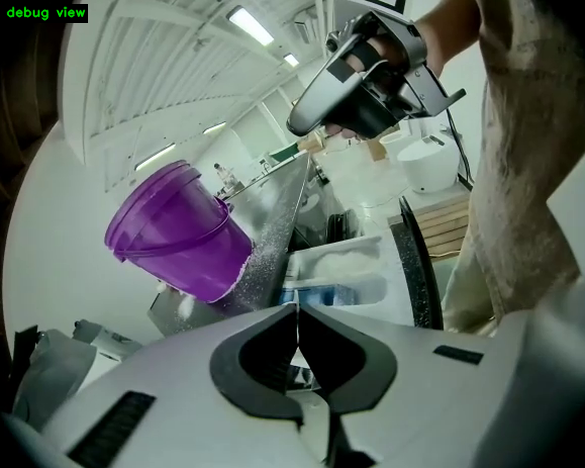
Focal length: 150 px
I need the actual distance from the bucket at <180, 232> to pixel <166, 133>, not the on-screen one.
Roughly 4.20 meters.
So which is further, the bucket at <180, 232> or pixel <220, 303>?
Pixel <220, 303>.
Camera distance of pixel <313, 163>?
Roughly 0.43 meters.
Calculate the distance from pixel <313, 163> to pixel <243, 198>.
That's roughly 0.27 meters.
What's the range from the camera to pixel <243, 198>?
Roughly 0.53 meters from the viewpoint.
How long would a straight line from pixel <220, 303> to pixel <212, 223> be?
roughly 0.11 meters
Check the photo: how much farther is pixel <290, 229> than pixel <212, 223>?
My estimate is 0.04 meters.
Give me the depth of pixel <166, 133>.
2.46 meters from the camera.
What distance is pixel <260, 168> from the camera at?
Roughly 5.27 meters from the viewpoint.
